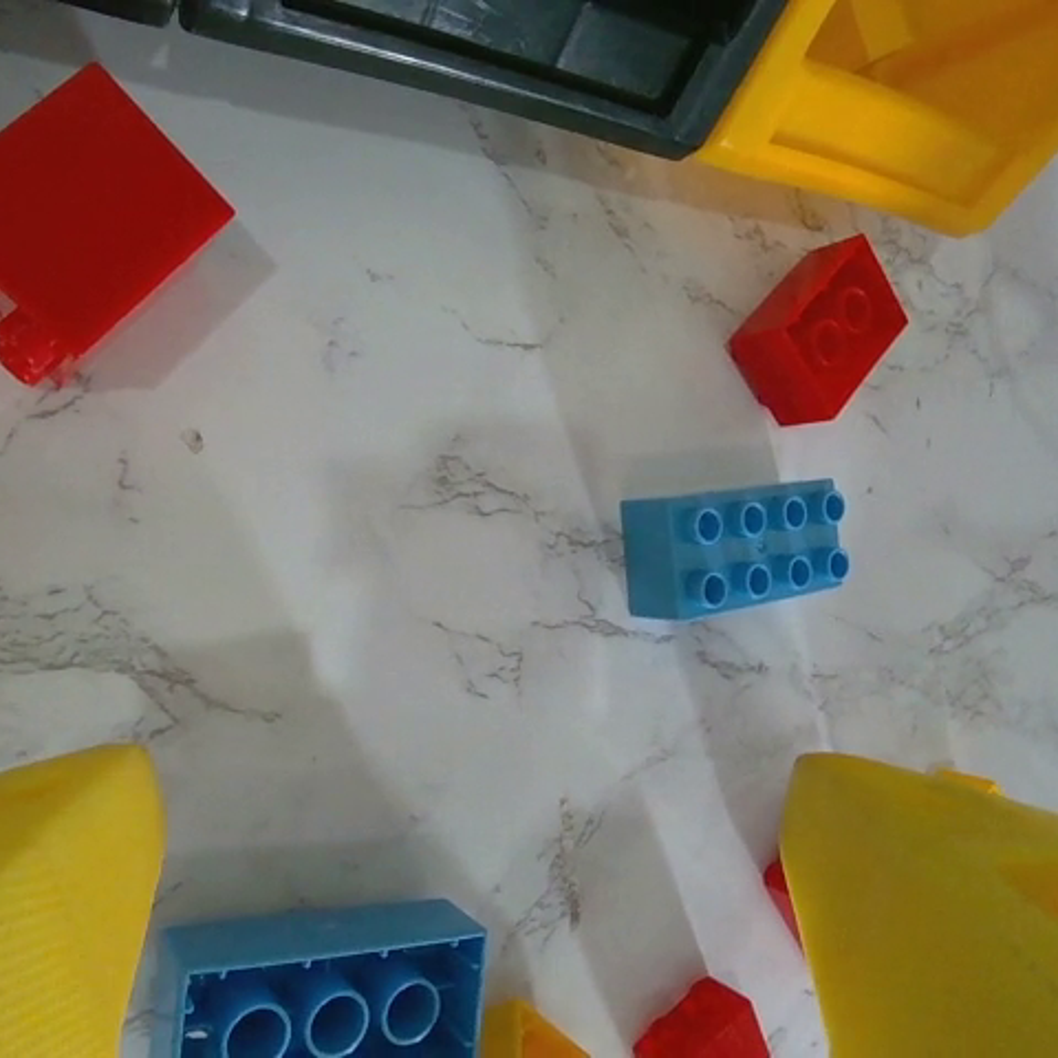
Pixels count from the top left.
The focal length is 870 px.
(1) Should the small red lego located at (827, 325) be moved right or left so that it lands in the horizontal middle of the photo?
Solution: Left
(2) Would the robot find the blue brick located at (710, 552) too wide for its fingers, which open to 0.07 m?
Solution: Nope
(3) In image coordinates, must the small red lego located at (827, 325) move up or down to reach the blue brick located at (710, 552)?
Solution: Down
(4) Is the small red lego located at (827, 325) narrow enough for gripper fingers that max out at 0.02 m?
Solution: Nope
